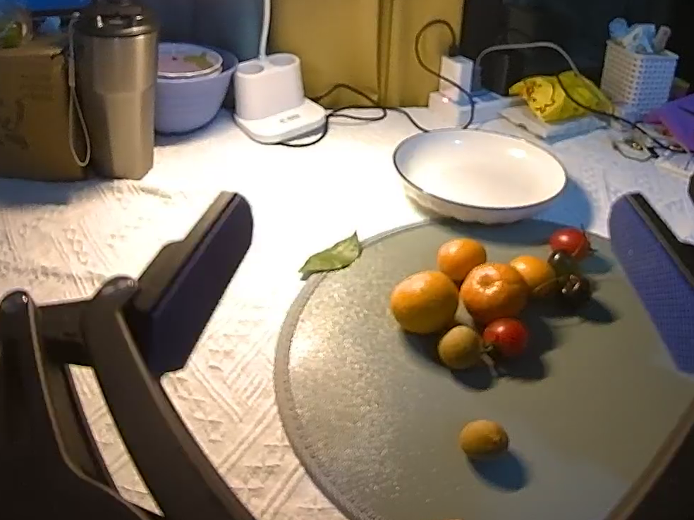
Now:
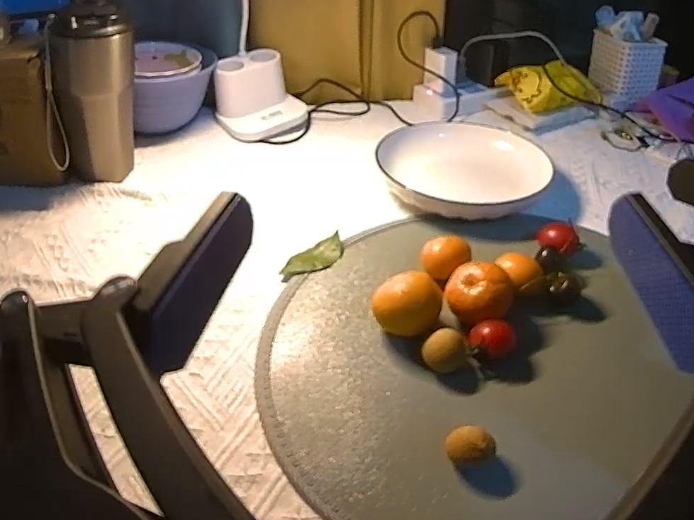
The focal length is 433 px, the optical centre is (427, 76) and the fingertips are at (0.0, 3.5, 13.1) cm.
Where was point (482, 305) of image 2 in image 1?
[497, 304]
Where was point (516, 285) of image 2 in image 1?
[530, 286]
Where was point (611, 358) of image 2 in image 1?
[618, 359]
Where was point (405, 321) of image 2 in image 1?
[422, 319]
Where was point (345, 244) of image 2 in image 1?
[363, 245]
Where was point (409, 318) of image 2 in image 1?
[426, 316]
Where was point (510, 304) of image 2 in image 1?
[524, 305]
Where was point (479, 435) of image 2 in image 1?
[493, 428]
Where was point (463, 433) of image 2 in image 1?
[478, 427]
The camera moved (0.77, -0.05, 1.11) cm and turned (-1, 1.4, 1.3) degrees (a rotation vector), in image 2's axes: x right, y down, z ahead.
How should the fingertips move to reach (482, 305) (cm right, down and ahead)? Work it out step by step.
Match in image 1: (497, 304)
Lens distortion: too large to triangulate
Depth ≈ 23.8 cm
Right of the camera ≈ 3.4 cm
Down from the camera ≈ 14.1 cm
Offset = (right, down, depth) - fingertips = (3.4, 14.1, 23.8) - (0.0, 3.5, 13.1) = (3.4, 10.6, 10.7) cm
Between the fingers? no
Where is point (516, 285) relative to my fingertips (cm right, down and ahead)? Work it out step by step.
Match in image 1: (530, 286)
Lens distortion: too large to triangulate
Depth ≈ 26.4 cm
Right of the camera ≈ 6.0 cm
Down from the camera ≈ 14.1 cm
Offset = (right, down, depth) - fingertips = (6.0, 14.1, 26.4) - (0.0, 3.5, 13.1) = (6.0, 10.6, 13.3) cm
Between the fingers? no
